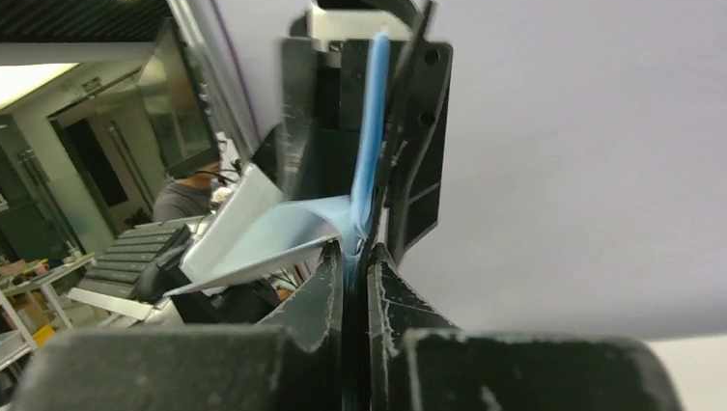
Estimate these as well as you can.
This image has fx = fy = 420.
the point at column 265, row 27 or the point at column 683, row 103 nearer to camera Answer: The point at column 683, row 103
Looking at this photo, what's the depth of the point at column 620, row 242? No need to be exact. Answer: 62 centimetres
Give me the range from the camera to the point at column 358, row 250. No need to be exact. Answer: 13 centimetres
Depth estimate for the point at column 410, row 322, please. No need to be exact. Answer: 8 centimetres
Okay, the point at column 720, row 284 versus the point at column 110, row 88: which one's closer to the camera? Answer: The point at column 720, row 284
